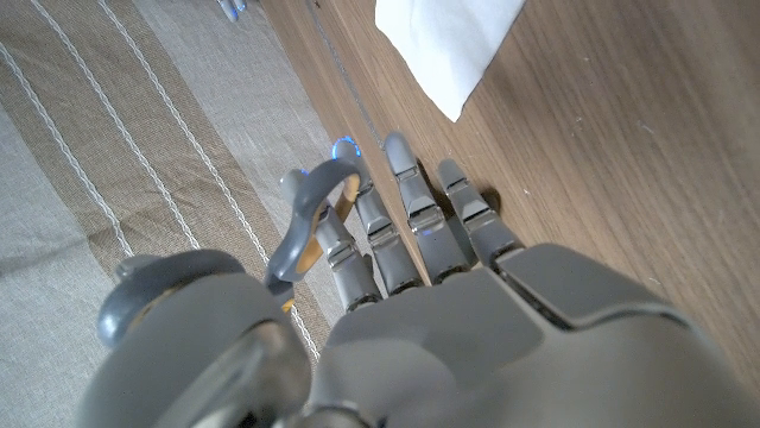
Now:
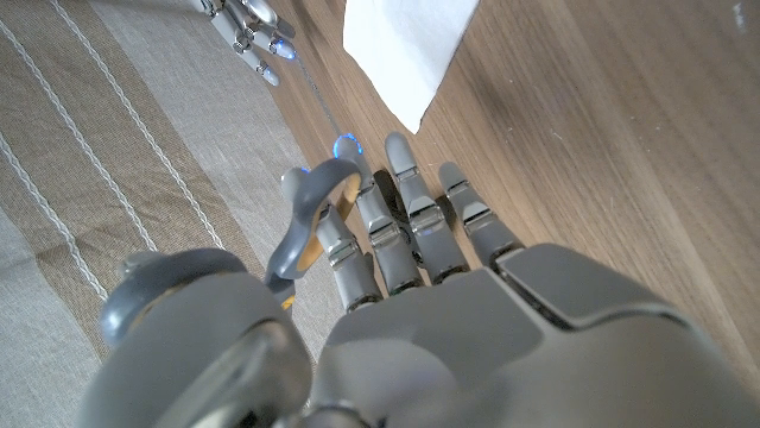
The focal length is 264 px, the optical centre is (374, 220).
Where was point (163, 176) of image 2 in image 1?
[196, 163]
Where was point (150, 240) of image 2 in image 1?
[185, 225]
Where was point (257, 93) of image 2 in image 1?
[284, 76]
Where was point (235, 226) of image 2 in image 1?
[264, 213]
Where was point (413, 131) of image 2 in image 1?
[453, 118]
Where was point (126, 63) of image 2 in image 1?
[159, 49]
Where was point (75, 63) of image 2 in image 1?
[114, 51]
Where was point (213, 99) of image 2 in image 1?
[241, 83]
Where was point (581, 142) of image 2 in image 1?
[682, 137]
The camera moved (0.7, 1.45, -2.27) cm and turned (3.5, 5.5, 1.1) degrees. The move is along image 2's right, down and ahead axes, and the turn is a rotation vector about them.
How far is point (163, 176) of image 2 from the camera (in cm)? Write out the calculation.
Match in image 1: (196, 163)
Lens distortion: small
Corrected for the turn = (196, 163) rotated by (-3.5, -5.5, -1.1) degrees = (158, 180)
Parallax in x = 158 − 163 = -5 px, too small to triangulate
Estimated depth ≈ 60.1 cm
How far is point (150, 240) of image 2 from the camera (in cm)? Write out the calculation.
Match in image 1: (185, 225)
Lens distortion: small
Corrected for the turn = (185, 225) rotated by (-3.5, -5.5, -1.1) degrees = (143, 246)
Parallax in x = 143 − 150 = -7 px, too small to triangulate
Estimated depth ≈ 56.4 cm
